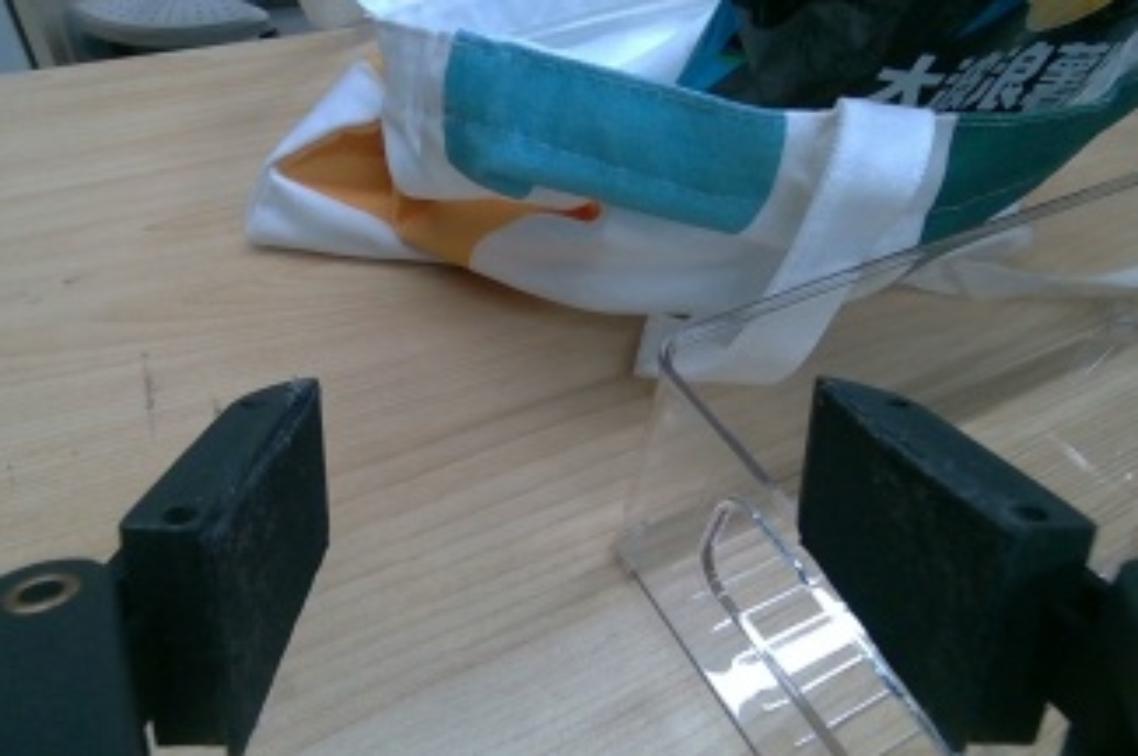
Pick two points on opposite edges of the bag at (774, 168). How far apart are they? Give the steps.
True size ≈ 26.6 cm
Edges: (264, 168), (1055, 168)
Size in pixels = 1055 − 264 = 791 px
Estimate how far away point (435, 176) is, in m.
0.245
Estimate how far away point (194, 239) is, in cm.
31.9
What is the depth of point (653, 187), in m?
0.199
